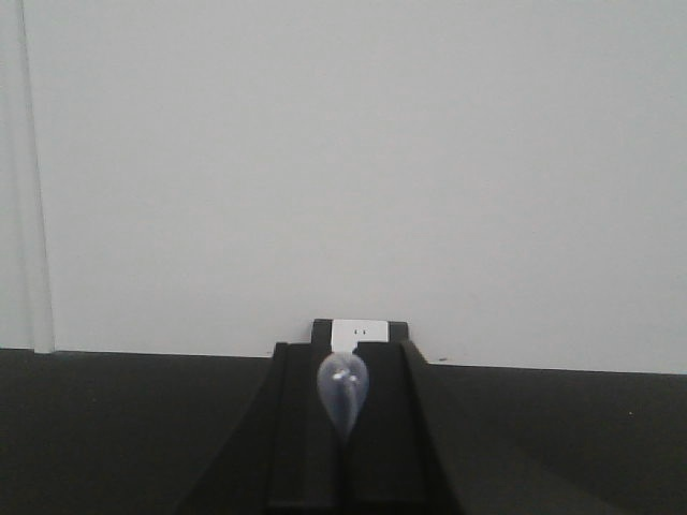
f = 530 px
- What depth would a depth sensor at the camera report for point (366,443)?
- approx. 8.9 cm
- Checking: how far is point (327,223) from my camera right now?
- approx. 80.6 cm
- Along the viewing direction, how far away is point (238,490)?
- approx. 7.3 cm
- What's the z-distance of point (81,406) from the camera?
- approx. 70.4 cm
